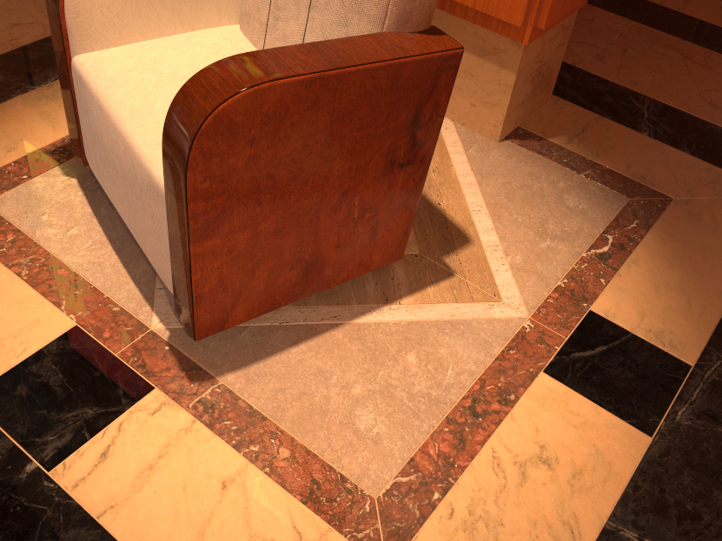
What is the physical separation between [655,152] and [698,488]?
1126mm

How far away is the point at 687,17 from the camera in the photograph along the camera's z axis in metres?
2.97

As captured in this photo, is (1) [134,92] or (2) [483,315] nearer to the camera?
(1) [134,92]

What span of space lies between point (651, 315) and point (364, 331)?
668mm

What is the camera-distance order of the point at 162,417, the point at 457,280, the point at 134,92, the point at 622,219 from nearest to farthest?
the point at 162,417, the point at 134,92, the point at 457,280, the point at 622,219

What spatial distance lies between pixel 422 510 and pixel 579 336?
57 centimetres

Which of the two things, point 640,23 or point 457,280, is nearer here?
point 457,280

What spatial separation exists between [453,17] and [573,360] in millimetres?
1006

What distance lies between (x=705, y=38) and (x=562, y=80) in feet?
2.45

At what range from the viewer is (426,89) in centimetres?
143

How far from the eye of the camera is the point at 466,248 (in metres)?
1.88

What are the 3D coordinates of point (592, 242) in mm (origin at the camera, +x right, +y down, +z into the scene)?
(581, -70, 1943)

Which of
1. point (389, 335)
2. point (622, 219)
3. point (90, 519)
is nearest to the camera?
point (90, 519)

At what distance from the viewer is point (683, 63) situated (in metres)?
2.69

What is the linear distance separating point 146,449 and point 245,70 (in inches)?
27.4

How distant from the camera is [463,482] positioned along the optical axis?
4.66ft

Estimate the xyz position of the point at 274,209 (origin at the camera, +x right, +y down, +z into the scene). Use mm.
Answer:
(-158, -112, 1409)

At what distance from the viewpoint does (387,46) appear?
137cm

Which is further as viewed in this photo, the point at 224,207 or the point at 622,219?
the point at 622,219

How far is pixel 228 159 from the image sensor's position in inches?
49.8

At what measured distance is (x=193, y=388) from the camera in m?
1.50

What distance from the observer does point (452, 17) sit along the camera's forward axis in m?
2.09

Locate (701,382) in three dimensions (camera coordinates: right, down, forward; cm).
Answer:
(72, 24, 165)
